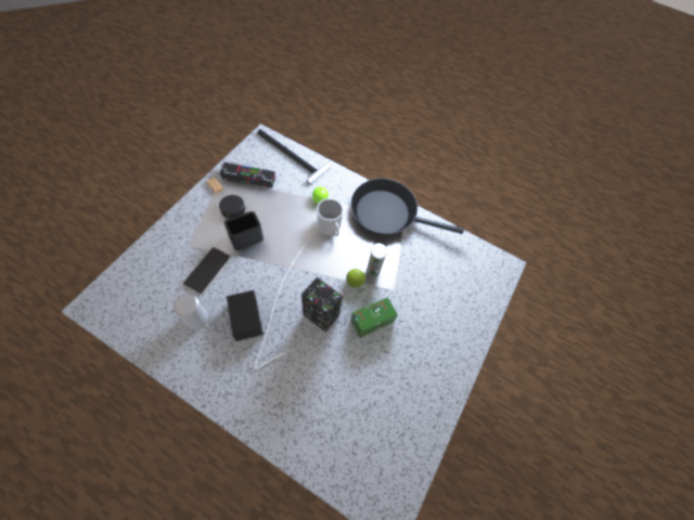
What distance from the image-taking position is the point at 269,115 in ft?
8.821

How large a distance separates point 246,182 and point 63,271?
1314 millimetres

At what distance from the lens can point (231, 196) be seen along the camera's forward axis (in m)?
1.358

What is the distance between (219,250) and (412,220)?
0.659m

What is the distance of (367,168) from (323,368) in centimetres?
167.1

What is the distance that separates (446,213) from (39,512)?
2389 mm

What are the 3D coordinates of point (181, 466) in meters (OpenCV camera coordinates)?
(-0.702, 0.877, 1.667)

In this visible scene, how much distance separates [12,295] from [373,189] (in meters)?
1.894

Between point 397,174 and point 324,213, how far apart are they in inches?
49.84

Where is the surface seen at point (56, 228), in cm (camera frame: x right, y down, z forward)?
(-159.4, -17.6, 215.7)

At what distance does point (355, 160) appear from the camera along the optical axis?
8.373ft

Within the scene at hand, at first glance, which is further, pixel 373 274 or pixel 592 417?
pixel 592 417

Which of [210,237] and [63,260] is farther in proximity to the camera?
[63,260]

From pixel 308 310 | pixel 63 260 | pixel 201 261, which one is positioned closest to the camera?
pixel 308 310

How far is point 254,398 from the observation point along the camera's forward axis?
3.567 feet

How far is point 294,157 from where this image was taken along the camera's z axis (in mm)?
1482

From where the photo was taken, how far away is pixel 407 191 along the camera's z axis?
1425 mm

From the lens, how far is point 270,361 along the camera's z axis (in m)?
1.133

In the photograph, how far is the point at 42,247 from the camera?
2.096 metres

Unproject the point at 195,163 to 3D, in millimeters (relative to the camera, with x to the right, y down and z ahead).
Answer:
(-942, -605, 2445)

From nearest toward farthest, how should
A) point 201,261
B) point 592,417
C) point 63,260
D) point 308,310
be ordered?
point 308,310, point 201,261, point 592,417, point 63,260

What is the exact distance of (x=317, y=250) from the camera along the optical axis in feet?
4.339
